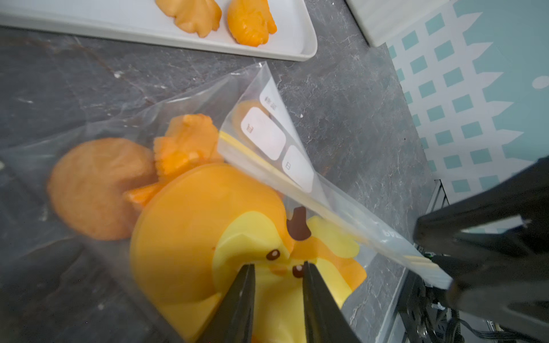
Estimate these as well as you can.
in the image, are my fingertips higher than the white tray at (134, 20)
no
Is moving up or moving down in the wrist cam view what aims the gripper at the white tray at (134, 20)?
up
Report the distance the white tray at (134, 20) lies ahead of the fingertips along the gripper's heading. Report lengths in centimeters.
6.8 centimetres
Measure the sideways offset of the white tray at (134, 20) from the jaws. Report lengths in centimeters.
left 8.0 centimetres
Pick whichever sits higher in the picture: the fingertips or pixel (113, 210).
pixel (113, 210)
